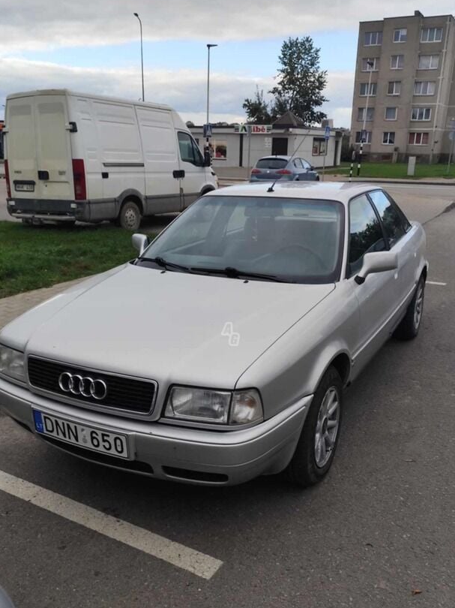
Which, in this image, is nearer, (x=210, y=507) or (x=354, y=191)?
(x=210, y=507)

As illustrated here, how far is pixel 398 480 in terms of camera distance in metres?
3.28

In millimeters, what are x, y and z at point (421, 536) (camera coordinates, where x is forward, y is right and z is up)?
(2781, 980, -1170)

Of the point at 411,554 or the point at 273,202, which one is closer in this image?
the point at 411,554

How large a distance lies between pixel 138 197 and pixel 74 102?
2311 mm

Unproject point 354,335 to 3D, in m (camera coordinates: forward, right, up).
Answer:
(3.58, 0.81, -0.20)

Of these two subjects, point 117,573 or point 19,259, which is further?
point 19,259

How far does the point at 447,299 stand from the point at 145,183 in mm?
7184

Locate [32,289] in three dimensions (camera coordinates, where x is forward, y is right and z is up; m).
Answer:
(7.04, -2.42, 0.18)

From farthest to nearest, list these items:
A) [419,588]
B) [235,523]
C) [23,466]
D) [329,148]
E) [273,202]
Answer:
[329,148]
[273,202]
[23,466]
[235,523]
[419,588]

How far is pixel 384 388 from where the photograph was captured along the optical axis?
4.61 meters

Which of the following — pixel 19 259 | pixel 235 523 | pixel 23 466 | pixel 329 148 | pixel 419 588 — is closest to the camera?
pixel 419 588

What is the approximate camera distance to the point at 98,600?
2.38 metres

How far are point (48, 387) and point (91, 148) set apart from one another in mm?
8872

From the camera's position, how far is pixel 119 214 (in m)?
11.9

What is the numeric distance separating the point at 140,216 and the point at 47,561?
34.4 ft

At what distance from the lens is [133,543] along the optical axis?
107 inches

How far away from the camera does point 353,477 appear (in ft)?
10.9

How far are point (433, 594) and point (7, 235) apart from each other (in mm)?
10608

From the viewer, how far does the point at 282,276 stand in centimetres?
361

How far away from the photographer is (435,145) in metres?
66.8

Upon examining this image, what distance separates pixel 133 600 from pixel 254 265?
2.15m

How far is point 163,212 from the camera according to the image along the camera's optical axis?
13015mm
